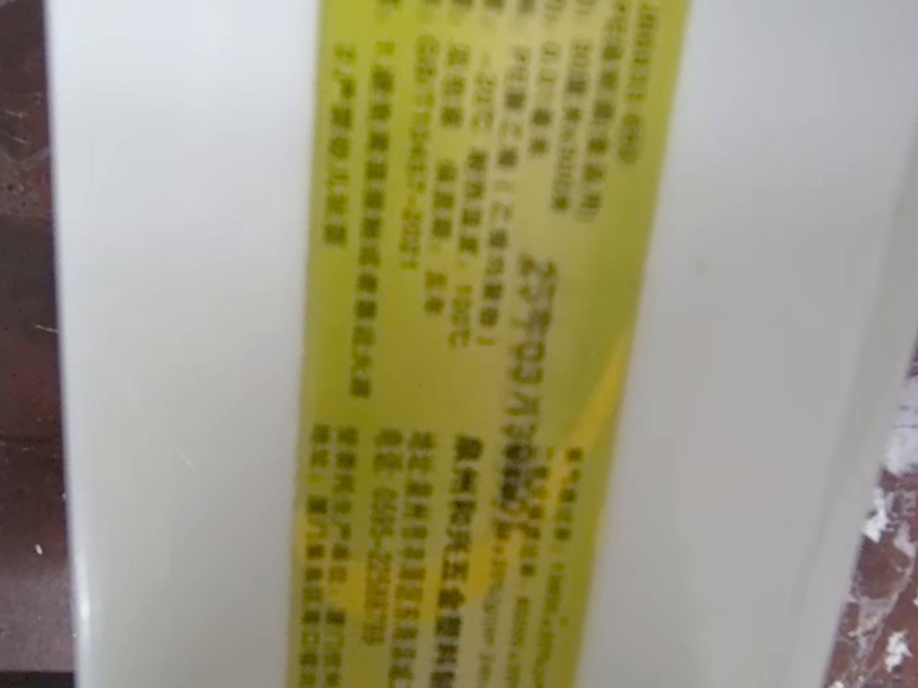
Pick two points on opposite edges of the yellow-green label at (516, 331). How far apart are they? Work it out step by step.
Physical size ≈ 3.1 cm
Edge pixels: (307, 321), (632, 337)
Size in the image = √((632 − 307)² + (337 − 321)²) = 325 px
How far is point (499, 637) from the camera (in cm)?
8.2
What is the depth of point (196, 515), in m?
0.076
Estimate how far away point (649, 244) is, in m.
0.071
